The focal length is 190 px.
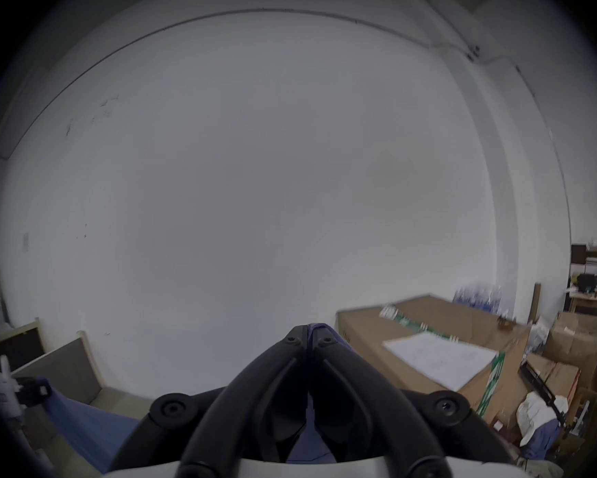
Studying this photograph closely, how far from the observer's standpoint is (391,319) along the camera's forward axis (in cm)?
68.5

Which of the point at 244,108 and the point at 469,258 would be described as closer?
the point at 244,108

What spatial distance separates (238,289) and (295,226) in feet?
1.155

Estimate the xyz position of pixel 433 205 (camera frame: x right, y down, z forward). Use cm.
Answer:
(74.6, -19.7, 90.4)

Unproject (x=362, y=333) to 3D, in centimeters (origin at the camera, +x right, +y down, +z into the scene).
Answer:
(22.0, 32.8, 59.8)

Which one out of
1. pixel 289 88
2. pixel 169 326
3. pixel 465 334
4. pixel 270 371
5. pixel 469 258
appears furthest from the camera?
pixel 469 258

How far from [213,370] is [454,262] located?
4.702 feet

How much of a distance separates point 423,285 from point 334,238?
56.6 cm

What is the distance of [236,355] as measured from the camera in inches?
29.47

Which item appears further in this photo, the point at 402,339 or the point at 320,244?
the point at 320,244

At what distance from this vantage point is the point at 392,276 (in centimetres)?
85.3

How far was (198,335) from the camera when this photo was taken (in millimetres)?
730

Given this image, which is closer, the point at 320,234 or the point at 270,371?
the point at 270,371

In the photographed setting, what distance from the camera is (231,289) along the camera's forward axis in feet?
2.499

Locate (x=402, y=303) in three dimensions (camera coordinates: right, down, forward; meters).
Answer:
(0.516, 0.318, 0.838)

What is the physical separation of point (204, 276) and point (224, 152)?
538mm

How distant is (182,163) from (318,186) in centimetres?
62.6

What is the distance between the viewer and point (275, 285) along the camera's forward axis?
2.580ft

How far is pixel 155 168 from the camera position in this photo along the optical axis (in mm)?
727

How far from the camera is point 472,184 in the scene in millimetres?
969

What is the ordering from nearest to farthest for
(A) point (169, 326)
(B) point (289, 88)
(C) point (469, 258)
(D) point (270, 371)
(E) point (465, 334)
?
(D) point (270, 371) → (E) point (465, 334) → (A) point (169, 326) → (B) point (289, 88) → (C) point (469, 258)

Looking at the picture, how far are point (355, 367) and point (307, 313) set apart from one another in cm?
78.3

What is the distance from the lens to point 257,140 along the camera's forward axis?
0.791 metres
